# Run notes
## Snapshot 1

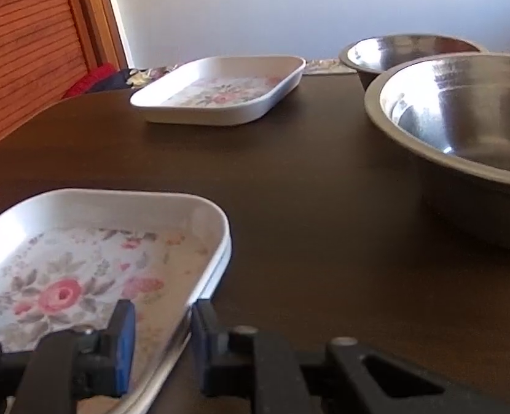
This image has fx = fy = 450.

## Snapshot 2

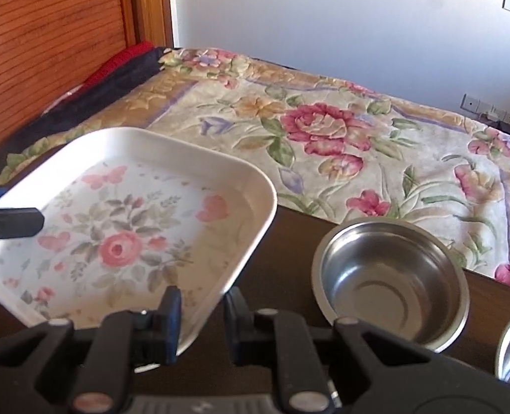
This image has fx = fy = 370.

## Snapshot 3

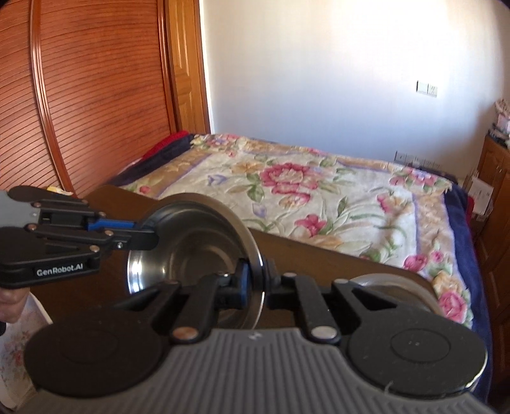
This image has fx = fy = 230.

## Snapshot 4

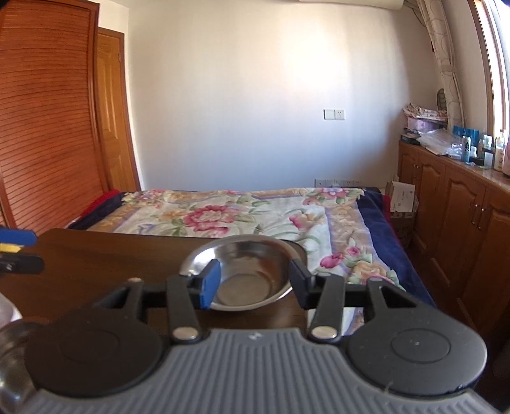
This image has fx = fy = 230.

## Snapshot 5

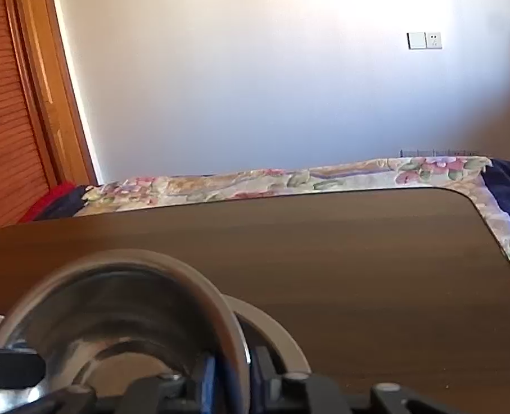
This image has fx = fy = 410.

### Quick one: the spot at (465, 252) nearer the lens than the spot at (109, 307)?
Nope

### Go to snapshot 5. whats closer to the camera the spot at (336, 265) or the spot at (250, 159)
Should be the spot at (336, 265).

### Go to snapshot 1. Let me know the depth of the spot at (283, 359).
Estimated at 84 millimeters.

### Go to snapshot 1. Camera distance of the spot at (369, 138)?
Looks like 318 millimeters.

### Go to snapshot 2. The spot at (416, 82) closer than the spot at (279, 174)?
Nope

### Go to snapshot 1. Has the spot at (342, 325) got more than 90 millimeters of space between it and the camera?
Yep

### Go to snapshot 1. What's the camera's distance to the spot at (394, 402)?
Somewhere near 66 millimeters.

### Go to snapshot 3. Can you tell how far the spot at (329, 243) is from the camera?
The spot at (329, 243) sits about 662 millimeters away.

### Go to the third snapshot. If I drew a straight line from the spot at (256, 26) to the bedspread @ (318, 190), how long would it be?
About 1545 millimeters, straight-line.

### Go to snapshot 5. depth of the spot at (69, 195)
It's 1319 millimeters away.

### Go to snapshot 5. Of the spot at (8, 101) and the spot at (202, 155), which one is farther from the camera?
The spot at (202, 155), it's more distant.

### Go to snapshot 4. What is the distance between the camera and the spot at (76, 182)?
The camera is 973 millimeters from the spot at (76, 182).

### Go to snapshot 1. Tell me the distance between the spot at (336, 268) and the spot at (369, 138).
My estimate is 141 millimeters.

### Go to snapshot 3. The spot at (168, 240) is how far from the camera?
Close to 168 millimeters.

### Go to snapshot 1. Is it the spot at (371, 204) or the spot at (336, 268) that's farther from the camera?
The spot at (371, 204), I'd say.

